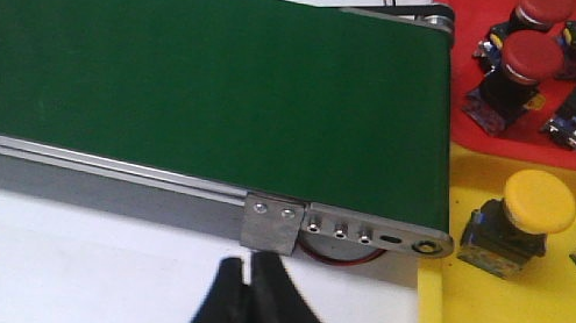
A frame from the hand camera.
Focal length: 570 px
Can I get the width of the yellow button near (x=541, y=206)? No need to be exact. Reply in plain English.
The real-world width of the yellow button near (x=541, y=206) is close to 4 cm.
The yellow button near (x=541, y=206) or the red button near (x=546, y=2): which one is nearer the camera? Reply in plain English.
For the yellow button near (x=541, y=206) versus the red button near (x=546, y=2), closer to the camera is the yellow button.
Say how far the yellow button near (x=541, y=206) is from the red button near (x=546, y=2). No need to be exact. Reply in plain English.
The vector from the yellow button near (x=541, y=206) to the red button near (x=546, y=2) has a length of 16 cm.
